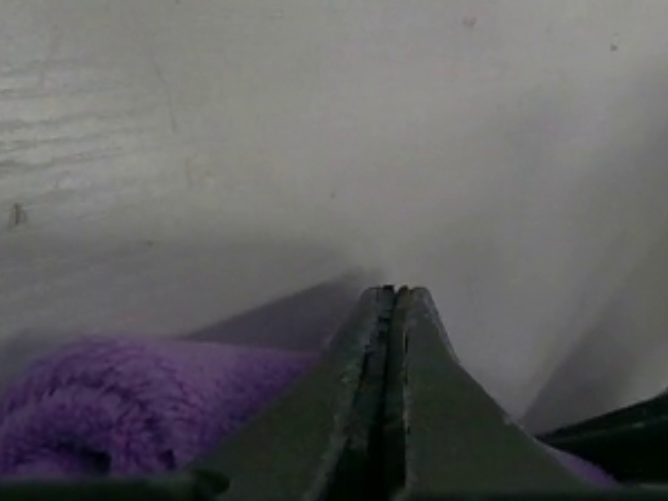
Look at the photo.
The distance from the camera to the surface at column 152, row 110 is 12.1 cm.
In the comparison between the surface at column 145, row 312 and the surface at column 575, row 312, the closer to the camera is the surface at column 145, row 312.
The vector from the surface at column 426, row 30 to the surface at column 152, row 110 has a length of 5.7 cm.
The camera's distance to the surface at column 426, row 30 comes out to 15.5 cm.
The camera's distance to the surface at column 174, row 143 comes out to 12.5 cm.
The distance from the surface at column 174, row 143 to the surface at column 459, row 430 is 6.1 cm.
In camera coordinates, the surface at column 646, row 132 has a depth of 22.3 cm.
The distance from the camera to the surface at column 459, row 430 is 8.7 cm.
